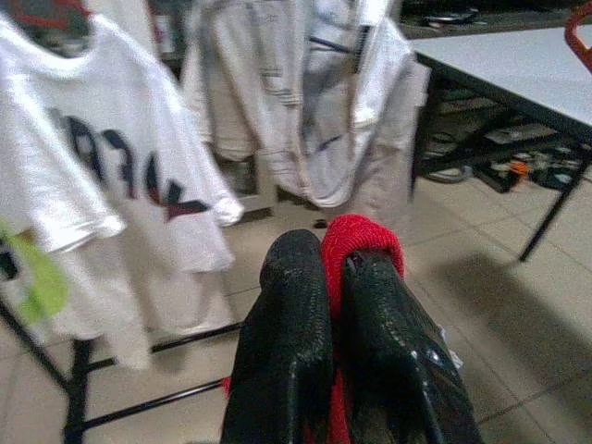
- Is the separation between the red cloth at (360,242) and the camera under 200mm?
- Yes.
- Estimate the camera's range to the spot at (125,269).
- 609mm.
- Any idea how far the spot at (13,237) is from the red cloth at (360,242)?
- 730mm.
- At what distance from the camera does the spot at (354,129) appear?
- 522mm.
- camera to the spot at (179,18) distance pls
- 1022mm.
- Of the spot at (361,317) and the spot at (13,237), which has the smaller depth?
- The spot at (361,317).
- Where along the depth axis is the spot at (188,369), counting from the camera?
- 951mm.
- Report the point-to-point distance between the spot at (179,18) and the spot at (125,269).
- 761mm.
